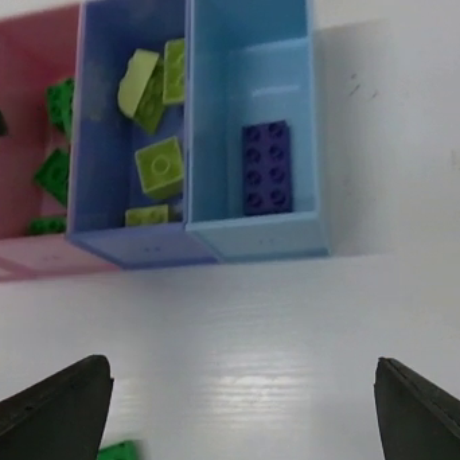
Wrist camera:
Fill the blank with left or right so the sentence is correct for the camera view: 'The gripper is not to the ___ of the green brick located at (158, 162).' Answer: left
Reading the image from left to right, which do you come to first, the green brick located at (158, 162) or the purple brick located at (268, 186)? Answer: the green brick
